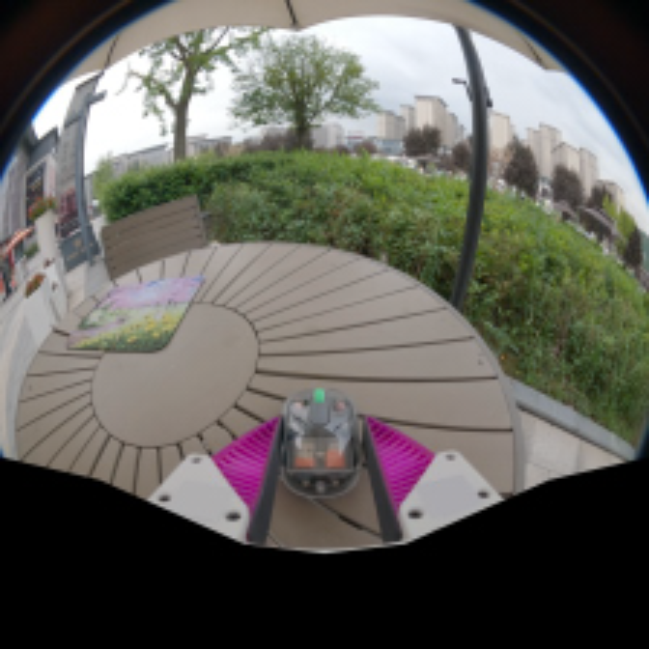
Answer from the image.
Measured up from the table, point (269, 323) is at 0 inches.
